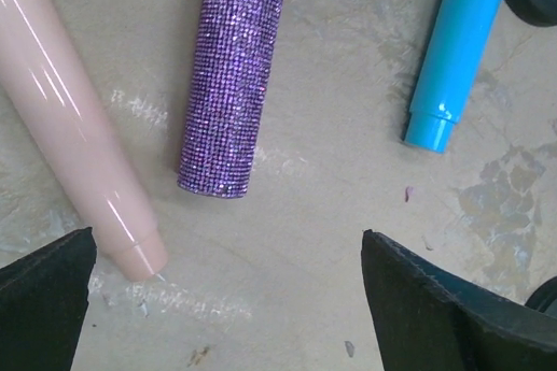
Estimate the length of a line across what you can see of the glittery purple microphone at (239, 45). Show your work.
Physical size ~ 3.6 cm
Edge pixels: (197, 38), (272, 52)
Apparent size = sqrt((272 - 197)**2 + (52 - 38)**2) = 76 px
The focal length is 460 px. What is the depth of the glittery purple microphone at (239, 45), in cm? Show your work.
Distance from the camera = focal length * physical size / apparent size = 460 * 3.6 / 76 = 21.8 cm
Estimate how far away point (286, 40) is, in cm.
26.4
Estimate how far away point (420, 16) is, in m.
0.297
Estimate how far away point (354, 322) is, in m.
0.314
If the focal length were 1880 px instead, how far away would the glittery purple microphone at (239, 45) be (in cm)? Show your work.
Distance from the camera = focal length * physical size / apparent size = 1880 * 3.6 / 76 = 89.1 cm
